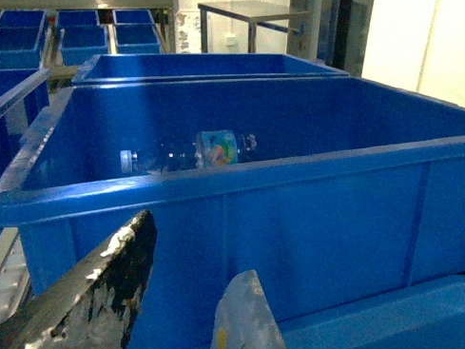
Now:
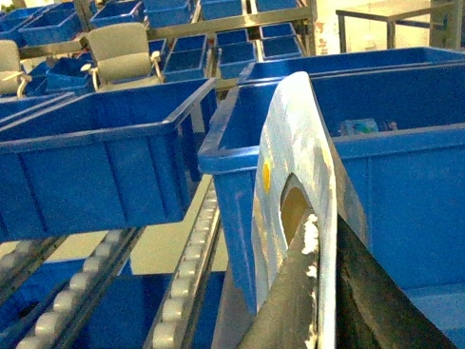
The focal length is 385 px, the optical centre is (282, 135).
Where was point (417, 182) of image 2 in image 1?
[274, 216]
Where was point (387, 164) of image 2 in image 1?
[242, 200]
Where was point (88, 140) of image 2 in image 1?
out of view
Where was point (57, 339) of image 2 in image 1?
out of view
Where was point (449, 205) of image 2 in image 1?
[305, 238]
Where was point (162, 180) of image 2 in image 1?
out of view
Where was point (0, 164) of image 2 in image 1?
out of view
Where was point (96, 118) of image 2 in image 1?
out of view
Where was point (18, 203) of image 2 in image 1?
out of view
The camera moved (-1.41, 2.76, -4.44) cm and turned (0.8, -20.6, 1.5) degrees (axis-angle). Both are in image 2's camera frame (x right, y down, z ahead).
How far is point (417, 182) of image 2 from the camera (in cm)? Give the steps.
Same point in image 1: (274, 216)
Lens distortion: small
Corrected for the turn = (274, 216) rotated by (-0.8, 20.6, -1.5) degrees = (420, 225)
Shift in y = 225 - 182 = 43 px
Pixels from centre = 225 - 135 = 90 px
Depth = (focal length × move down - pixels from centre × move ahead) / shift = (385 × 2.76 - 90 × (-4.44)) / 43 = (1062.6 - (-399.6)) / 43 = 1462.2 / 43 = 34.0 cm
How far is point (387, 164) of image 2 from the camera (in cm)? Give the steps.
Same point in image 1: (242, 200)
Lens distortion: small
Corrected for the turn = (242, 200) rotated by (-0.8, 20.6, -1.5) degrees = (385, 207)
Shift in y = 207 - 164 = 43 px
Pixels from centre = 207 - 135 = 72 px
Depth = (focal length × move down - pixels from centre × move ahead) / shift = (385 × 2.76 - 72 × (-4.44)) / 43 = (1062.6 - (-319.68)) / 43 = 1382.28 / 43 = 32.1 cm
